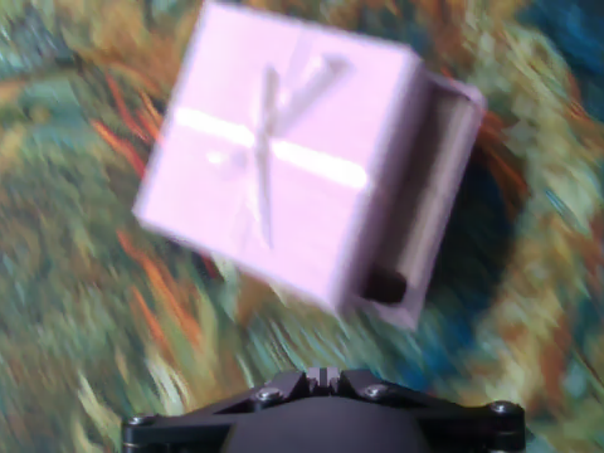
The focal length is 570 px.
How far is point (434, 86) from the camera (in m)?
0.358
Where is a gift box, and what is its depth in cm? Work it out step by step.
Location: (274, 183)
Opposite edges: (166, 120), (444, 200)
Span in the image = √((444 - 166)² + (200 - 120)²) = 289 px
Actual span ≈ 18.9 cm
Distance from the camera = focal length · actual span / span in the image = 570 · 18.9 / 289 = 37.3 cm
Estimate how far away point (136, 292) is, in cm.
44.6
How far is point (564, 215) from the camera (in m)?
0.414
